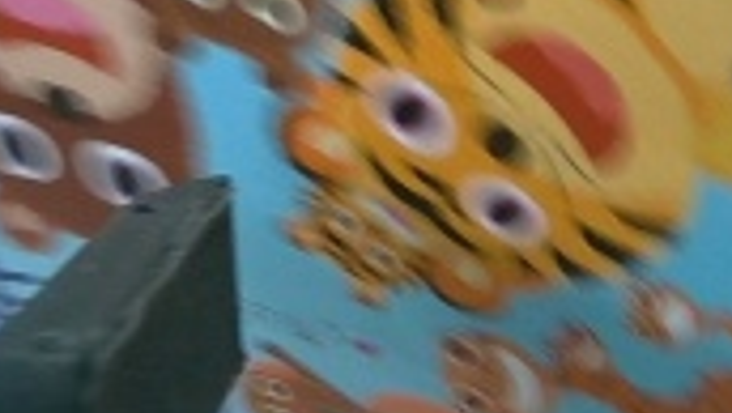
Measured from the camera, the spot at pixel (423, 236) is 0.117 m away.
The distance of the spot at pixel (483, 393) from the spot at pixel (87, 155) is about 0.065 m.
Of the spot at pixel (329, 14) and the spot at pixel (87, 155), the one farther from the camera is the spot at pixel (87, 155).
